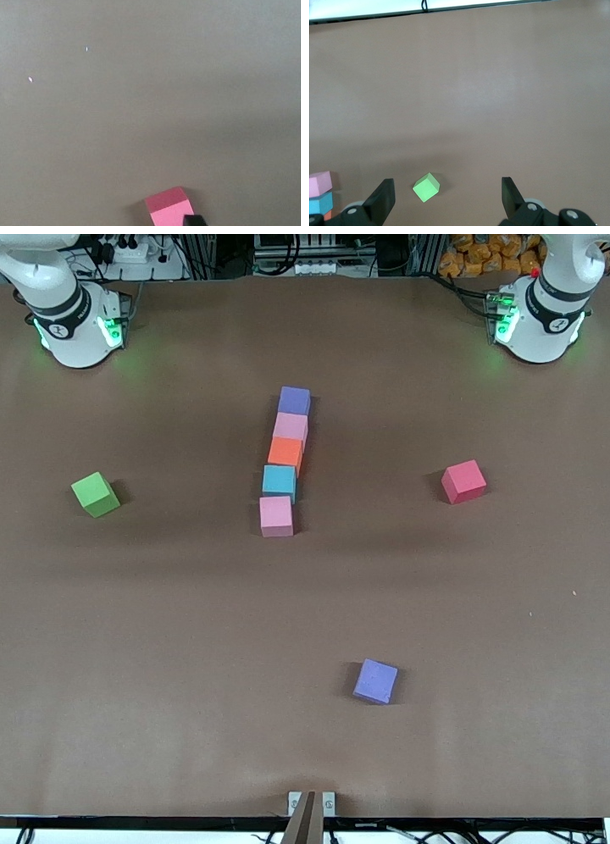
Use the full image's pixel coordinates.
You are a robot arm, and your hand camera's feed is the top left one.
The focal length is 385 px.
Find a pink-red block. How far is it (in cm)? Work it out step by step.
Location: (169, 215)
Endpoints: (154, 224), (192, 209)
Size in pixels = sqrt((192 - 154)^2 + (224 - 209)^2) = 41 px
Actual size ≈ 6.0 cm
Depth = focal length * actual size / size in pixels = 385 * 6.0 / 41 = 56.3 cm
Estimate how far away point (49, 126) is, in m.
0.610
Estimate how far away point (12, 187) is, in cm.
62.0
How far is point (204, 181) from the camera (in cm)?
62.1
